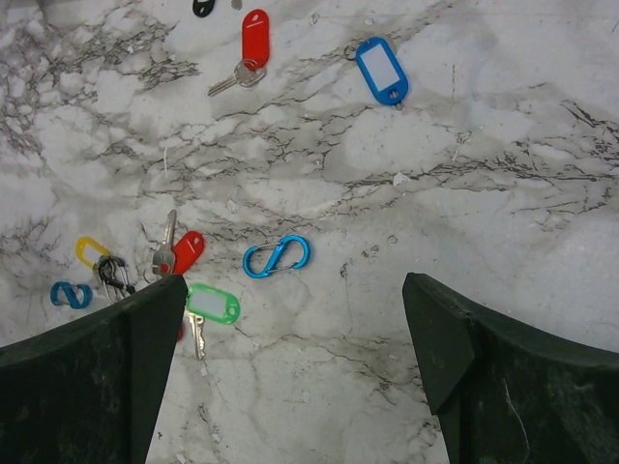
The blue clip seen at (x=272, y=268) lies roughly 4 inches from the fingertips.
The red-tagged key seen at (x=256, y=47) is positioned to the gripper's left.
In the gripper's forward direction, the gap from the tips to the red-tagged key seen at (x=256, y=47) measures 8 inches.
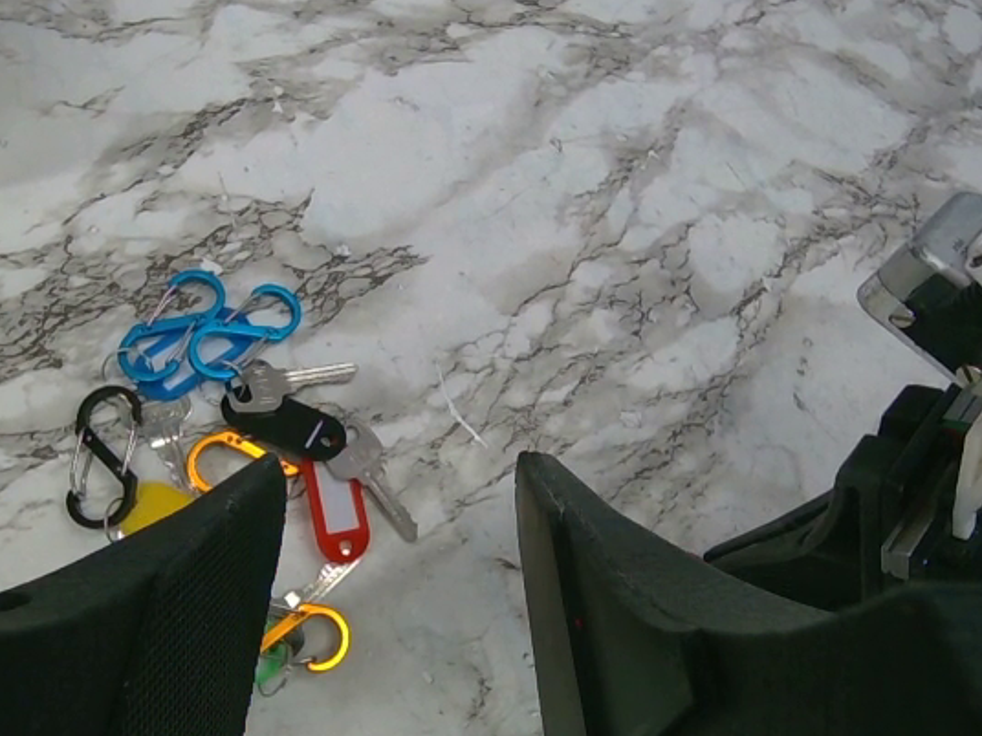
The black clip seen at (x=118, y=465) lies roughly 6 inches from the fingertips.
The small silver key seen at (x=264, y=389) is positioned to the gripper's left.
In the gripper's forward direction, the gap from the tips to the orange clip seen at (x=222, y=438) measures 3 inches.
